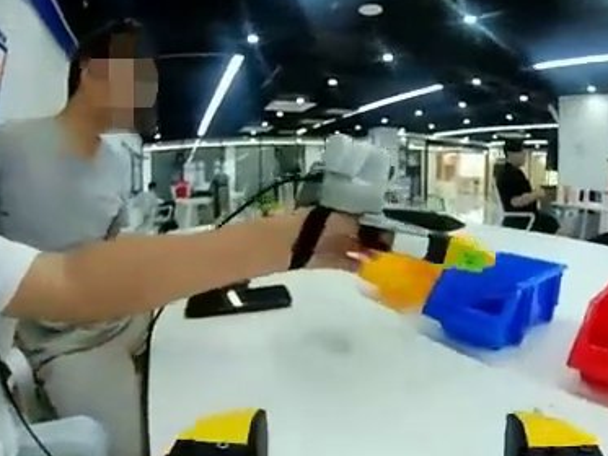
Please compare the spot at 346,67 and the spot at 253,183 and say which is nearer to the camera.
the spot at 346,67
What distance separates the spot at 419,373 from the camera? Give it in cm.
approximately 30.2 cm
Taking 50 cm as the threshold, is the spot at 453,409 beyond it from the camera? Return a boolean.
false
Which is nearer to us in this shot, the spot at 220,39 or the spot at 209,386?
the spot at 209,386
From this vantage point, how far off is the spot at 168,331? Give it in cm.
approximately 44.8 cm
